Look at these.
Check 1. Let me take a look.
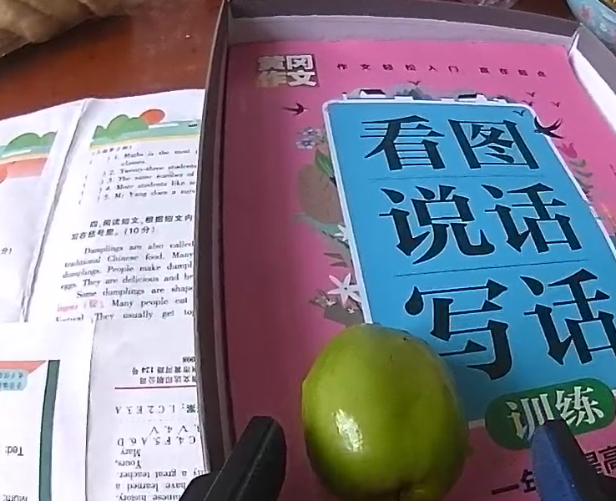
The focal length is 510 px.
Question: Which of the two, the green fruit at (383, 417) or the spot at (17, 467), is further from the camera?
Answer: spot at (17, 467)

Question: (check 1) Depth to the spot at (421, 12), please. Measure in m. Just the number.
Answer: 0.279

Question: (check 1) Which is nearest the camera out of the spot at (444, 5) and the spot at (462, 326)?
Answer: spot at (462, 326)

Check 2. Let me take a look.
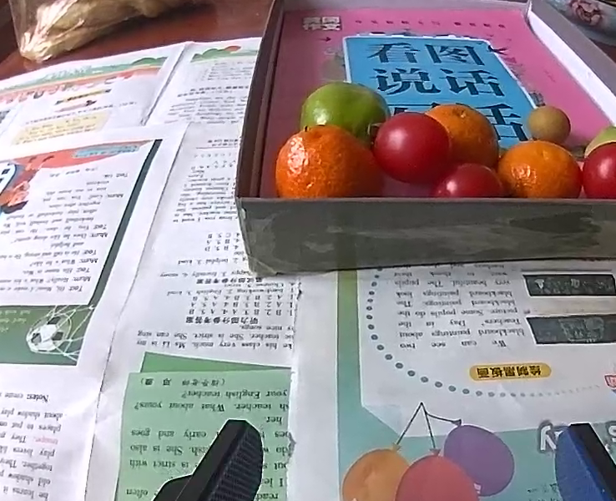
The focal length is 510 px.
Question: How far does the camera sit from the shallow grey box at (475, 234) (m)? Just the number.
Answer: 0.198

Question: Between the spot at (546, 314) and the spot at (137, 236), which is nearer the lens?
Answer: spot at (546, 314)

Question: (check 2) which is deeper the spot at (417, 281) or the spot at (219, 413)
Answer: spot at (417, 281)

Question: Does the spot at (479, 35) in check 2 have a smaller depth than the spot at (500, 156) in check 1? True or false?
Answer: False

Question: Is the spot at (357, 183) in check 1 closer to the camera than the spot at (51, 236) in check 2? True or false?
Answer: True

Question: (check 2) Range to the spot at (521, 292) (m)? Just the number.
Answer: 0.202

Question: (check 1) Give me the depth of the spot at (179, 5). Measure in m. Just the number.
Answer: 0.341

